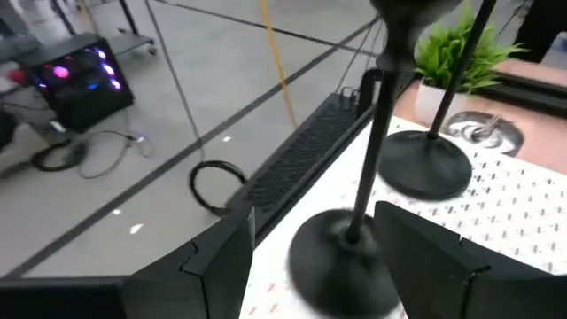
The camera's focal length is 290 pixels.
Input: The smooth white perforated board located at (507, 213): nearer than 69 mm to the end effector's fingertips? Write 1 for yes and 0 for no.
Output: 0
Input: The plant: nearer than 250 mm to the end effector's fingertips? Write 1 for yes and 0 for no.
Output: 0
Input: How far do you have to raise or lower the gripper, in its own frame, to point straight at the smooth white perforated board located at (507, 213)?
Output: 39 mm down
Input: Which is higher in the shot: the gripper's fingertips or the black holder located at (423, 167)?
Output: the black holder located at (423, 167)
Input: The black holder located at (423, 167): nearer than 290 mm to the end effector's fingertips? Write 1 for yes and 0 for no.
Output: 1
